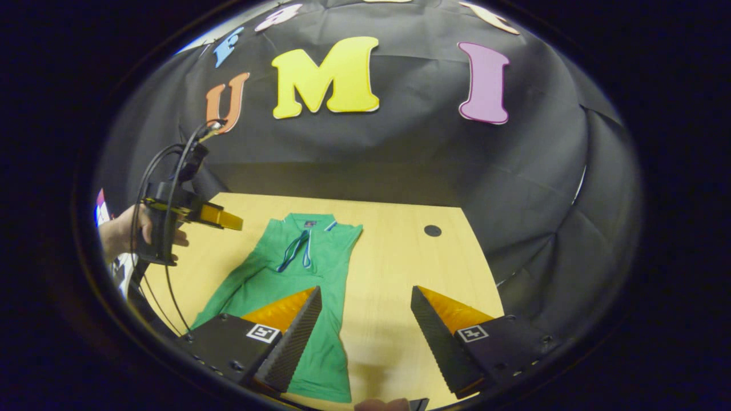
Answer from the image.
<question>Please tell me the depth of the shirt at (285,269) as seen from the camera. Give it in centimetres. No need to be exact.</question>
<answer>38 cm</answer>
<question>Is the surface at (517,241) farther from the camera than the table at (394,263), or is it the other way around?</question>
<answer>The surface at (517,241)</answer>
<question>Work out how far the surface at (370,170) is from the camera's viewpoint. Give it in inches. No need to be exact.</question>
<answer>22 in</answer>
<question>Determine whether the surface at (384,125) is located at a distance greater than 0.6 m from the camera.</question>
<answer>No</answer>
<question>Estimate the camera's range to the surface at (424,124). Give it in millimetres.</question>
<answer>421 mm</answer>
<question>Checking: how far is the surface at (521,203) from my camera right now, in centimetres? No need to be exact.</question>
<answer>45 cm</answer>
